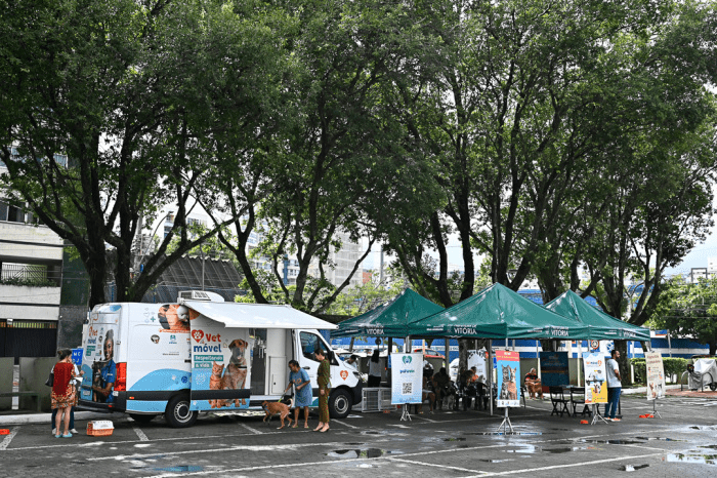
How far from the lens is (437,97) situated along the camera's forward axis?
80.0 ft

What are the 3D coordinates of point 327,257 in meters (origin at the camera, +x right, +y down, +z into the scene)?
(-1.19, 0.72, 27.30)

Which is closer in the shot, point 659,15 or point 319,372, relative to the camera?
point 319,372

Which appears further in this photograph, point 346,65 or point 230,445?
point 346,65

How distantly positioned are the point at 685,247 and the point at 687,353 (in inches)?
1349

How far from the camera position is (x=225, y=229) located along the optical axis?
2597 centimetres

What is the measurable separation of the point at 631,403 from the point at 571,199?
306 inches

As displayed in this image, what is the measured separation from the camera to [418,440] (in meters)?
14.1

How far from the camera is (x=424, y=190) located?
67.7 ft

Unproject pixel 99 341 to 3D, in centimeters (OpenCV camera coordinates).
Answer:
(-565, 223, 1560)

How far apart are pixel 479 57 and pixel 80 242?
1341cm

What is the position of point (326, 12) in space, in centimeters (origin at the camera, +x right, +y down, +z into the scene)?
(-89, -623, 1969)

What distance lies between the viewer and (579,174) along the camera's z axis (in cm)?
2552

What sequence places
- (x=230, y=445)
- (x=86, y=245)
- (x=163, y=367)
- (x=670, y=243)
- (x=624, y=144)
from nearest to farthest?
1. (x=230, y=445)
2. (x=163, y=367)
3. (x=86, y=245)
4. (x=624, y=144)
5. (x=670, y=243)

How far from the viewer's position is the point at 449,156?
24.2 meters

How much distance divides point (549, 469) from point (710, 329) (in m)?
53.2

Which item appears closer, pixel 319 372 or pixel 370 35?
pixel 319 372

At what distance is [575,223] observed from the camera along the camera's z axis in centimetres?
2892

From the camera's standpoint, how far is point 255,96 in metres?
16.6

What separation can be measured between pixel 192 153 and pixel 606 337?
11861 millimetres

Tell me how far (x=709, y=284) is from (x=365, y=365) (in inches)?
1590

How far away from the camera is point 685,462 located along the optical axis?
37.2 feet

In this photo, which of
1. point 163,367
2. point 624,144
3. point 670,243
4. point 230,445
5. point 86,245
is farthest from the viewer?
point 670,243
